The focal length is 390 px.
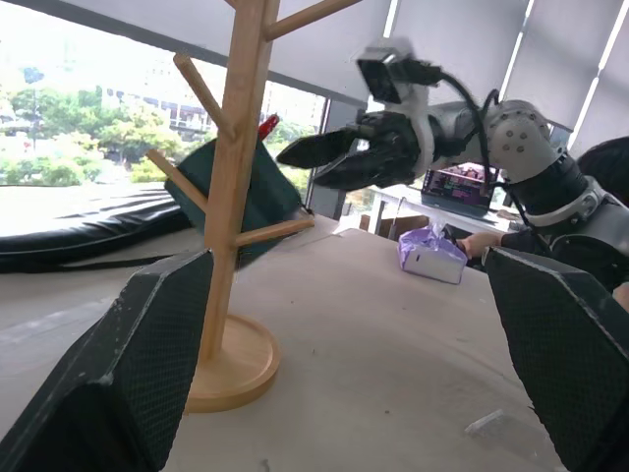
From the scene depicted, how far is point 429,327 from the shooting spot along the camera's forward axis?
452 millimetres

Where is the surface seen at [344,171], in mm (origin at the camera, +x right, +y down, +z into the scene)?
(25, -54, 320)

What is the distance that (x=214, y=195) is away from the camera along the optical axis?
0.840 feet

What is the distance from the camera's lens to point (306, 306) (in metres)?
0.44

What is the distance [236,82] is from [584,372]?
232 mm

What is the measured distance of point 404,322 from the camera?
0.45 meters

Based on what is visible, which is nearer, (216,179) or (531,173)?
(216,179)

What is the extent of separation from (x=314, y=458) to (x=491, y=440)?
144 millimetres

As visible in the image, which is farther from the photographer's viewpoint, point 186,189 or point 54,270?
point 54,270

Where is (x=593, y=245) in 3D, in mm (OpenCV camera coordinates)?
(251, 7, 346)

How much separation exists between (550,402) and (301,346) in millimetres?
300

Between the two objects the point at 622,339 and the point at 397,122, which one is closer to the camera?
the point at 622,339

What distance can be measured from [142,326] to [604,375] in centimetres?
7.6

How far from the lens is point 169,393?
72 millimetres

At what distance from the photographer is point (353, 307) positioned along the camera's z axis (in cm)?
46.2

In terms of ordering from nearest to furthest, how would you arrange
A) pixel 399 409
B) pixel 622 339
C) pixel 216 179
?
pixel 622 339, pixel 216 179, pixel 399 409

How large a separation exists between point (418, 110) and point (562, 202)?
168 mm

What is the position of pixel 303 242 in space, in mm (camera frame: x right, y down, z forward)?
(-20, 8, 677)

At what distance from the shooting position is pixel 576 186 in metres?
0.35

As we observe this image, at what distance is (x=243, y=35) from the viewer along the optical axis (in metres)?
0.23

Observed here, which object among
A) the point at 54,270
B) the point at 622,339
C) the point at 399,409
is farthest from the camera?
the point at 54,270

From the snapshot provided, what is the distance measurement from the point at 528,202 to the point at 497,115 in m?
0.09

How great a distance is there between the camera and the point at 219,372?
285mm
